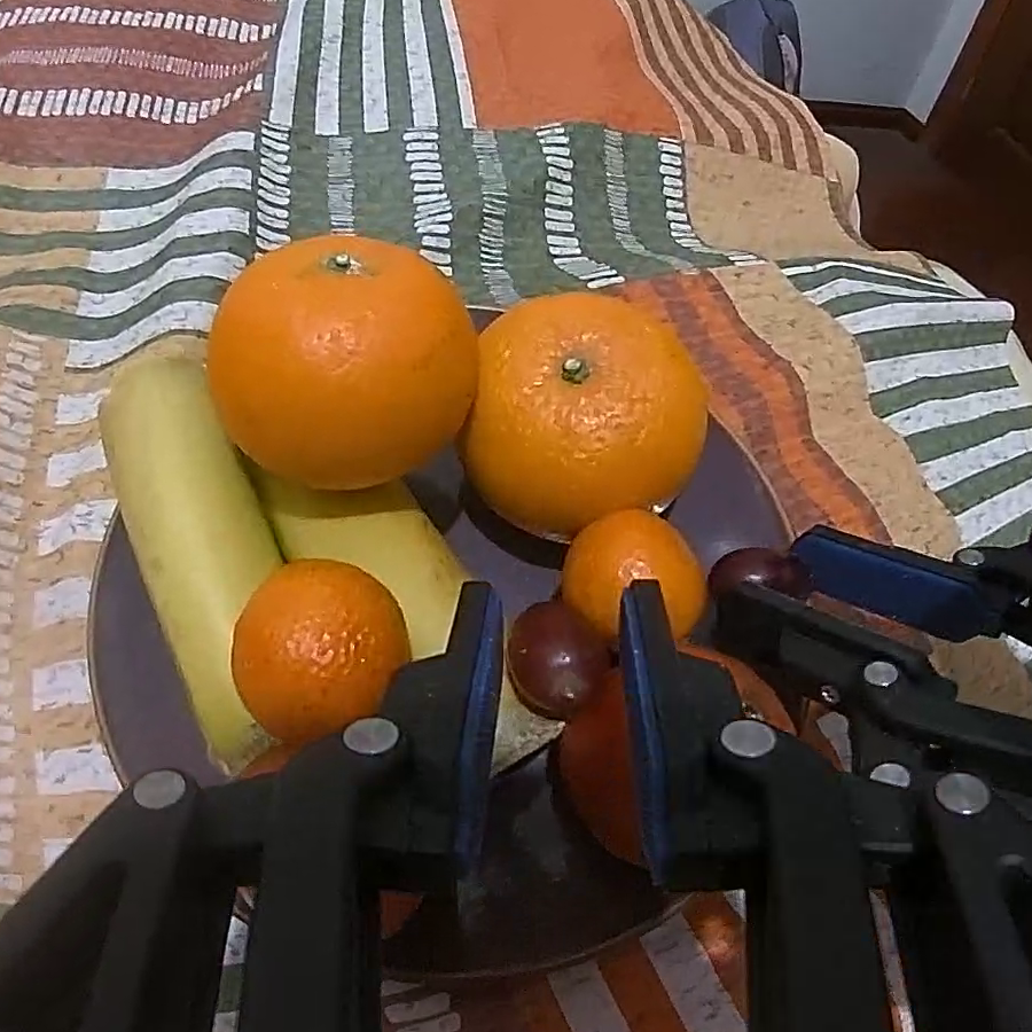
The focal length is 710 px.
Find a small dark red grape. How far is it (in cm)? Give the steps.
Location: (557, 655)
Edge pixels: (517, 693), (588, 623)
Apparent span = sqrt((588 - 517)**2 + (693 - 623)**2) = 100 px
Actual span ~ 2.1 cm
Distance = focal length * actual span / apparent span = 710 * 2.1 / 100 = 14.9 cm
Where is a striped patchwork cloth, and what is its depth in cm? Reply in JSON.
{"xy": [41, 184], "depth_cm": 23.2}
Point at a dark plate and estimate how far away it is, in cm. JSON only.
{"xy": [545, 898], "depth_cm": 13.5}
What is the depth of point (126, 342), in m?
0.211
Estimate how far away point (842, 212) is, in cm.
42.6
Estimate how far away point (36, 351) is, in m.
0.197
